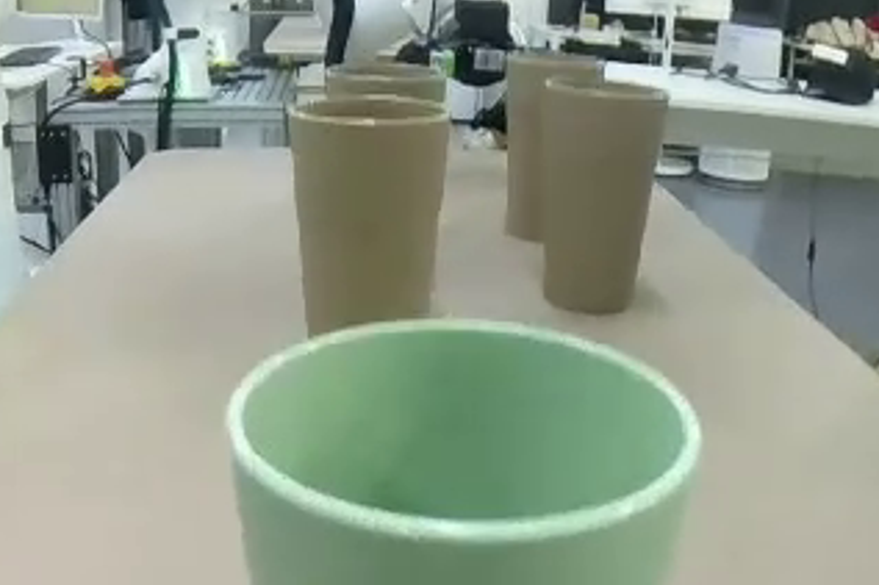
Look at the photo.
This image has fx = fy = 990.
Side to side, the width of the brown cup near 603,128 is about 7.6 cm.
